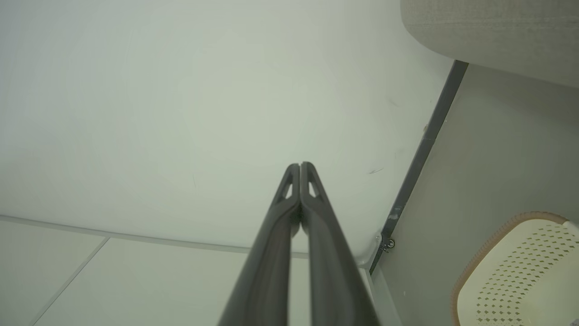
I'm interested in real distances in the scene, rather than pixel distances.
**Question:** How far is the spot at pixel (136, 86) away from the spot at pixel (475, 128)? Round it.
**Answer:** 100 centimeters.

**Question:** What's the distance to the spot at pixel (475, 314) from the camera position? Round it.
**Answer:** 42 centimeters.

**Question:** Estimate how far from the lens the spot at pixel (136, 86) is. Round it.
**Answer:** 69 centimeters.

